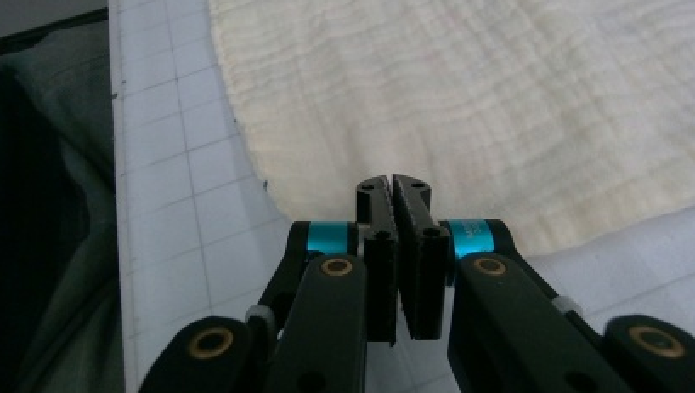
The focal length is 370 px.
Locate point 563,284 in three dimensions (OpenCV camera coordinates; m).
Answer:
(0.059, 0.024, 0.101)

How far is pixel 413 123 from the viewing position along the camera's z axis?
0.429ft

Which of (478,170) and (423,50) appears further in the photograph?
(423,50)

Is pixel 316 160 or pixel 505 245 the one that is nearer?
pixel 505 245

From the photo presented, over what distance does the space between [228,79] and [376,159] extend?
7.3 centimetres

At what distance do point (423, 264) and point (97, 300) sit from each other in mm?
217

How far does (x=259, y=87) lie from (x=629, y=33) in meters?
0.144

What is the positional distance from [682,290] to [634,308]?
1.4 centimetres

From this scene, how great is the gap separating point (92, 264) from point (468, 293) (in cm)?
23.7

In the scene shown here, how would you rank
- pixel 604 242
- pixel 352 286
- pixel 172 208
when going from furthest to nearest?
pixel 172 208, pixel 604 242, pixel 352 286

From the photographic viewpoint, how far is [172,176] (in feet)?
0.434

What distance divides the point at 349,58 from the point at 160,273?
10.4cm

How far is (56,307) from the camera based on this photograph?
0.672 ft

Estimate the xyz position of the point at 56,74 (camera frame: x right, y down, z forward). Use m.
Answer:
(-0.211, -0.089, 0.267)

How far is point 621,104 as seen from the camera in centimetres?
12.4

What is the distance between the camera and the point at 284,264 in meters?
0.080

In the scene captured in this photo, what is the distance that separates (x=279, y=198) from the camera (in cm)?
12.3

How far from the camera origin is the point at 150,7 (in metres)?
0.179

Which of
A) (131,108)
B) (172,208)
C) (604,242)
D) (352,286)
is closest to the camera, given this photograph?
(352,286)

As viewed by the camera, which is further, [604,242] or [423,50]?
[423,50]

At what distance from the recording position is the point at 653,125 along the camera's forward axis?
11.9cm

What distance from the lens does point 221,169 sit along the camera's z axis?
0.131m

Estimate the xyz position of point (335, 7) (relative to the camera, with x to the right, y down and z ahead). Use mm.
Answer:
(-5, -84, 164)
